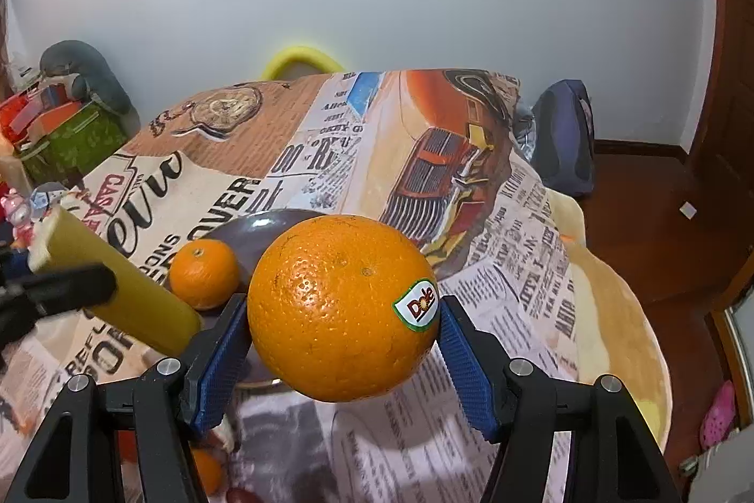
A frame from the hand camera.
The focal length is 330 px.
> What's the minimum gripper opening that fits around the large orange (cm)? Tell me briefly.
Around 6.2 centimeters, I'd say.
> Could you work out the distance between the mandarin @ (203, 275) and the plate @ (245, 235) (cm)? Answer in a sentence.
My estimate is 8.4 centimeters.
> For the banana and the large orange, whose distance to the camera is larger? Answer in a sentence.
The banana is further away.
